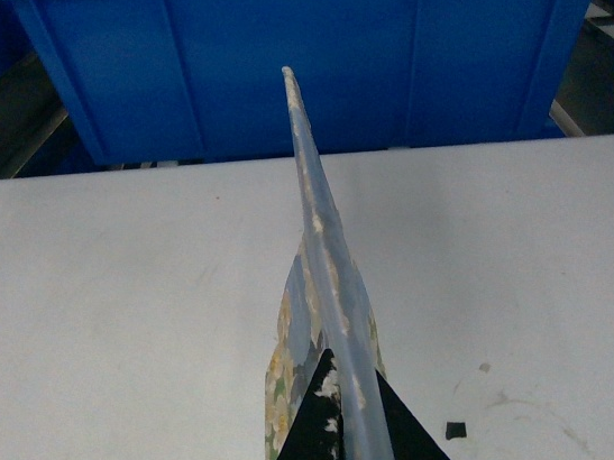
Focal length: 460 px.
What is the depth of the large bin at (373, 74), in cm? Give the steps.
True size ≈ 43.7 cm
Opposite edges: (49, 74), (561, 74)
Size in the image = 561 − 49 = 512 px
Depth = focal length × true size / size in the image = 460 × 43.7 / 512 = 39.3 cm
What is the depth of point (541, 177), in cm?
34.0
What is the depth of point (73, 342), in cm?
29.4
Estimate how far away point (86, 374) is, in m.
0.278
